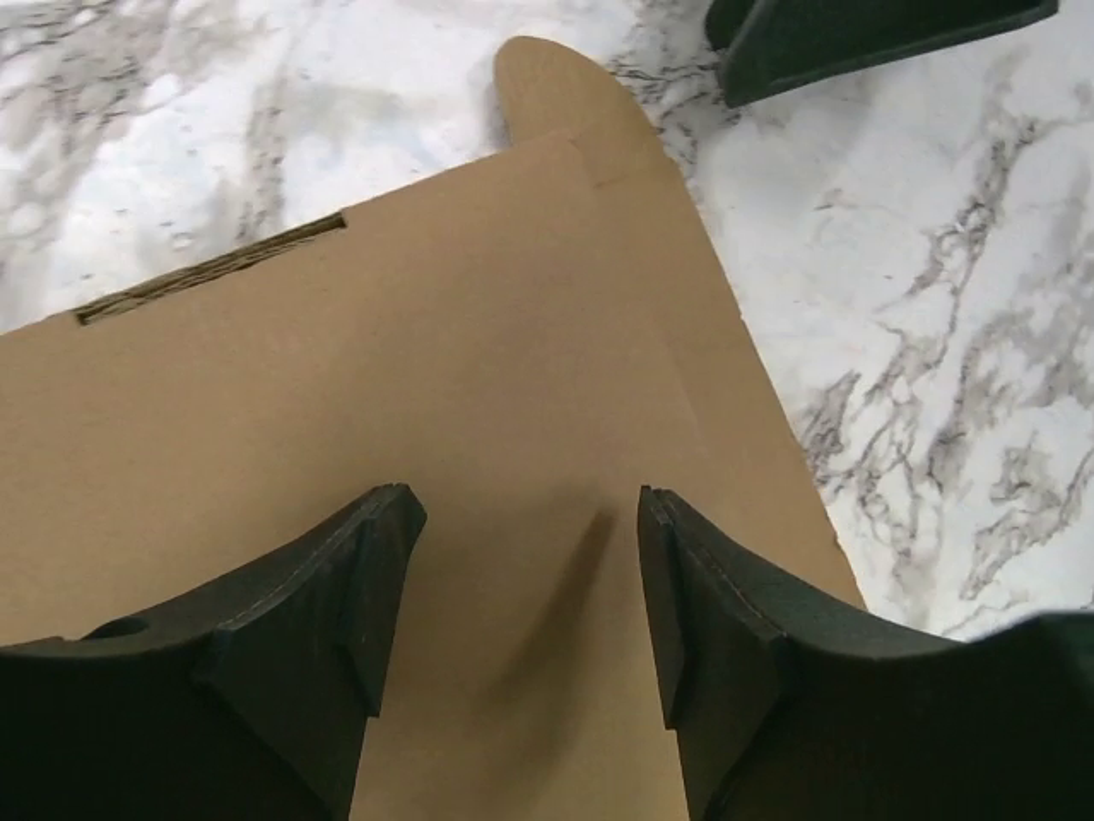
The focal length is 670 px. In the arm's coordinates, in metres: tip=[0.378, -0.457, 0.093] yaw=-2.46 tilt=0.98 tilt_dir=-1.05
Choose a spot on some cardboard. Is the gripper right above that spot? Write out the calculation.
Cardboard: at (510, 334)
Spot straight below the gripper: (509, 501)
Offset right in the picture ≈ 0.000 m
Offset up in the picture ≈ 0.041 m
Picture right, in the arm's axes = (cos(yaw), sin(yaw)) = (cos(-2.46), sin(-2.46)) = (-0.777, -0.630)
Picture up, in the arm's axes = (-sin(yaw), cos(yaw)) = (0.630, -0.777)
Move = offset right * picture right + offset up * picture up = 0.000 * (-0.777, -0.630) + 0.041 * (0.630, -0.777) = (0.026, -0.032) m
New position = tip + move = (0.378, -0.457) + (0.026, -0.032) = (0.404, -0.489) m
Length of the move = sqrt(0.026^2 + (-0.032)^2) = 0.041 m
Lined up (within 0.02 m)? 0.041 >= 0.02, so no
